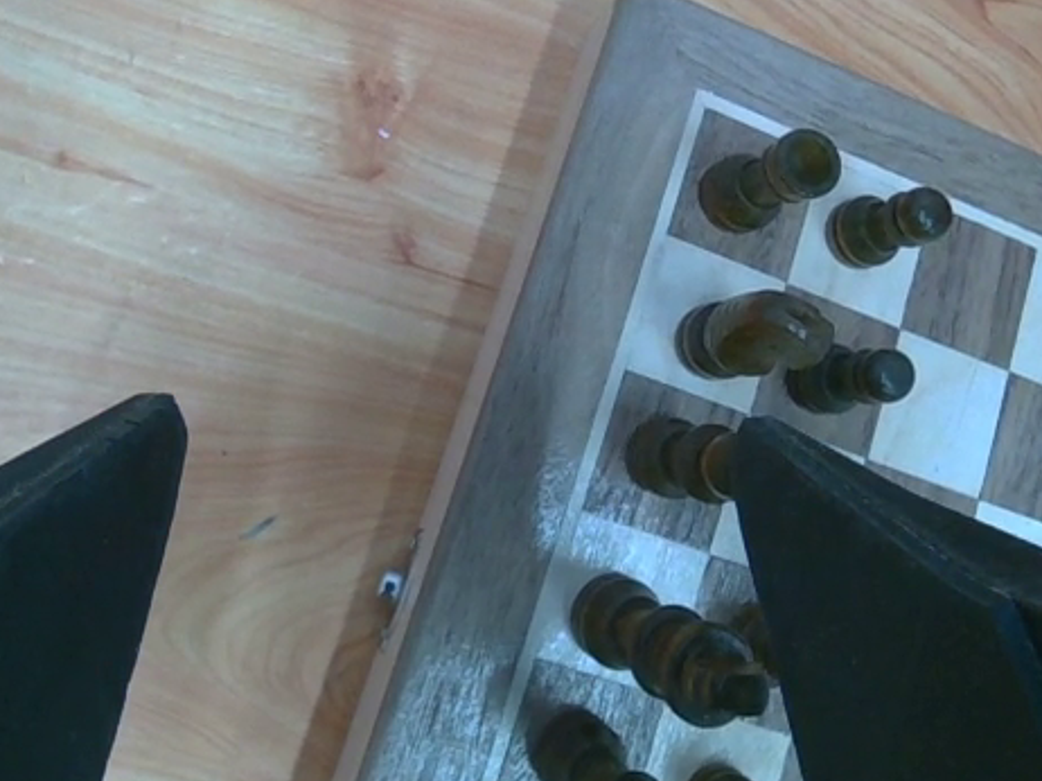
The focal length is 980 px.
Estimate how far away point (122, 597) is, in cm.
12.7
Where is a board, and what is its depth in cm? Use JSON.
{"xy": [1018, 310], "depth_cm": 22.4}
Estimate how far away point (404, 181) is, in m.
0.222
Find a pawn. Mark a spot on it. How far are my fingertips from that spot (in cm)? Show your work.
Where the fingertips would meet: pixel (450, 431), depth ≈ 14.9 cm
Pawn: pixel (878, 226), depth ≈ 20.2 cm
Ahead = object depth − fingertip depth = 20.2 − 14.9 = 5.3 cm
Right of the fingertips ≈ 8.9 cm
Down from the fingertips ≈ -3.6 cm
Distance = √(ahead² + right² + down²) = √(5.3² + 8.9² + (-3.6)²) = 11.0 cm
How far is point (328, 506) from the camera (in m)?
0.212
